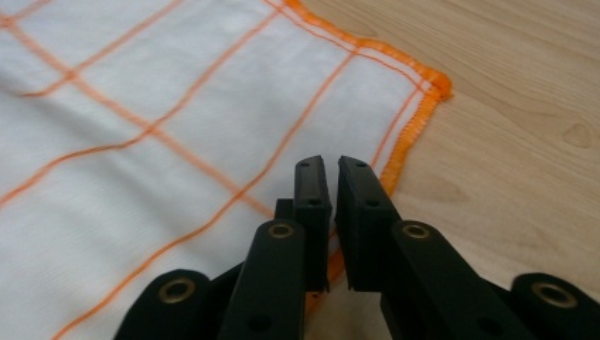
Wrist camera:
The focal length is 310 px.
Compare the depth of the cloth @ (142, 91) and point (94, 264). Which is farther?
cloth @ (142, 91)
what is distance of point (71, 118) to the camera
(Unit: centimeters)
12.6
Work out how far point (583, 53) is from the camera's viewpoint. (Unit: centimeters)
16.6
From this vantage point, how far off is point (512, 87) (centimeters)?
15.2
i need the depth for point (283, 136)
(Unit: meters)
0.129
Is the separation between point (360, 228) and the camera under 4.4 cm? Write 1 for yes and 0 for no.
0
